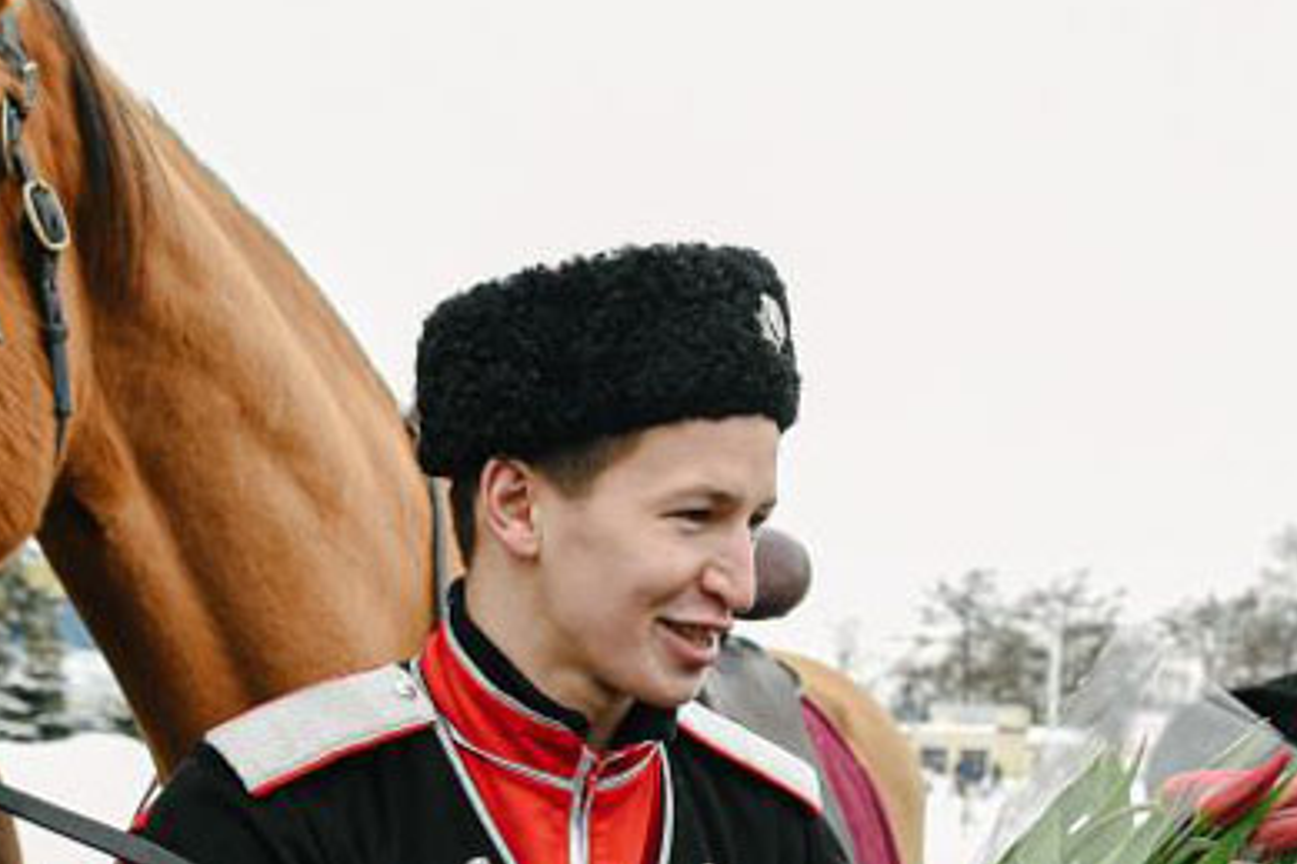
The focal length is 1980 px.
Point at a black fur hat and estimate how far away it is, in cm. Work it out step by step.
Location: (601, 351)
Edges: (418, 391), (788, 315)
Size in pixels = √((788 − 418)² + (391 − 315)²) = 378 px
Real size ≈ 25.1 cm
Distance = focal length × real size / size in pixels = 1980 × 25.1 / 378 = 131.5 cm
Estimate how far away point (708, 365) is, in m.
1.299
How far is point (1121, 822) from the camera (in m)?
1.224
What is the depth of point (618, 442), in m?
1.306
